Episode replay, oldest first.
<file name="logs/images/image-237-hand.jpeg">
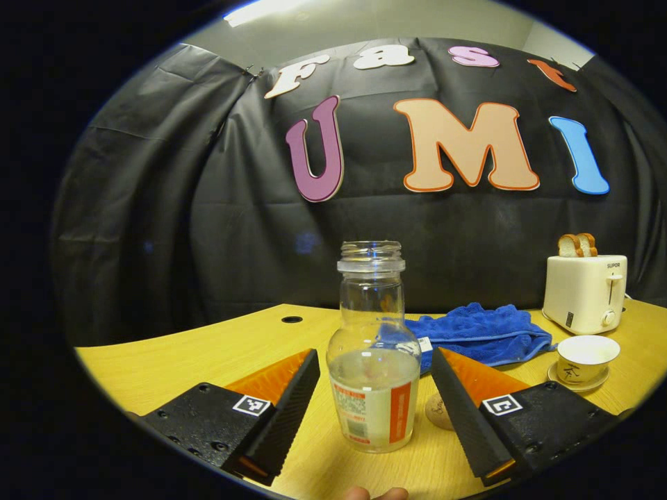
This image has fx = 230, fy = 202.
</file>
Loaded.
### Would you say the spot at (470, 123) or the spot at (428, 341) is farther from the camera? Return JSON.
{"value": "spot at (470, 123)"}

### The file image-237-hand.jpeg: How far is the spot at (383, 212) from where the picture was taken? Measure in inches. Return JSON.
{"value_in": 21.6}

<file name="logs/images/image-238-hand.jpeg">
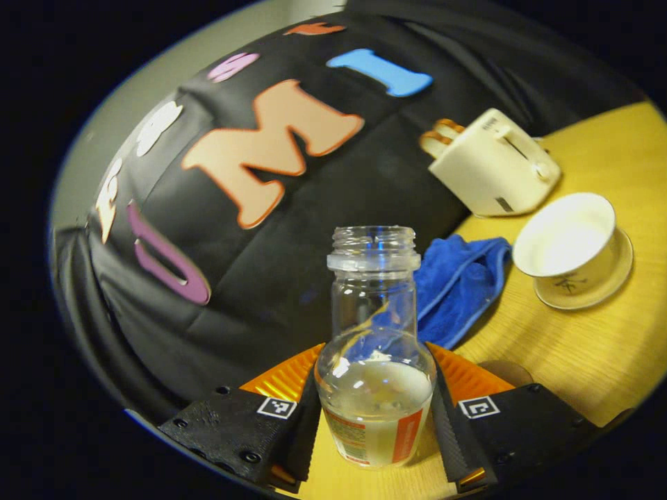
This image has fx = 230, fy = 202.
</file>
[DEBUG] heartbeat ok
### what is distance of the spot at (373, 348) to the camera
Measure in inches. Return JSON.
{"value_in": 3.4}

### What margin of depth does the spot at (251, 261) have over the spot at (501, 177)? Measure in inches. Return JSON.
{"value_in": 10.7}

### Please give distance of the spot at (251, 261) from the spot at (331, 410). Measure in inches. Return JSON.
{"value_in": 18.5}

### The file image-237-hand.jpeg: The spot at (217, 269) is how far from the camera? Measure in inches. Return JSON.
{"value_in": 29.0}

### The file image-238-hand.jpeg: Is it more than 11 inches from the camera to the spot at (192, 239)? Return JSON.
{"value": true}

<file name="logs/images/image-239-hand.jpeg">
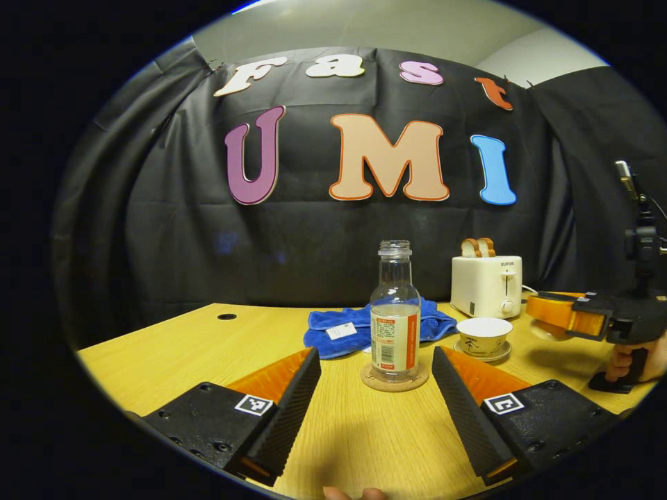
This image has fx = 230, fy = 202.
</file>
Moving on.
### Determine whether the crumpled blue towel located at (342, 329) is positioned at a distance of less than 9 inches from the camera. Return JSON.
{"value": false}

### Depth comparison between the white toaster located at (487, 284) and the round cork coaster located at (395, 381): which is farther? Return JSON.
{"value": "white toaster"}

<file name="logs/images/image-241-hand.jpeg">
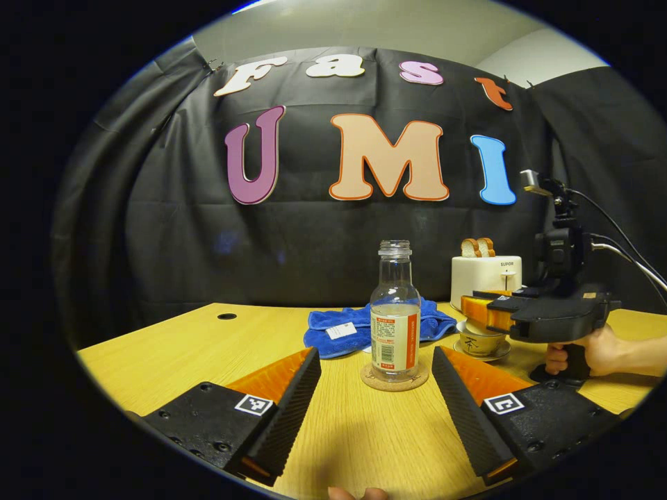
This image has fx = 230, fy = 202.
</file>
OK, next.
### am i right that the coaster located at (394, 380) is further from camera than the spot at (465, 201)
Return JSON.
{"value": false}

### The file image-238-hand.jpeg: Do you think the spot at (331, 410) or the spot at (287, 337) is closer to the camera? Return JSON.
{"value": "spot at (331, 410)"}

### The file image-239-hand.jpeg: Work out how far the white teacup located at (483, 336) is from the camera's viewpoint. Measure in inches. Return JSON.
{"value_in": 9.3}

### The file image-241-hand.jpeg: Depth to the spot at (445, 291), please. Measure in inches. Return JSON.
{"value_in": 24.3}

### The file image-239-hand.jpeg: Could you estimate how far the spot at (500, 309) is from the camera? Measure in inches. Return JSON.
{"value_in": 14.7}

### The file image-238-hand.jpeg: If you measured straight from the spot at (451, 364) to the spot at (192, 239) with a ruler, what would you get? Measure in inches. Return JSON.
{"value_in": 24.0}

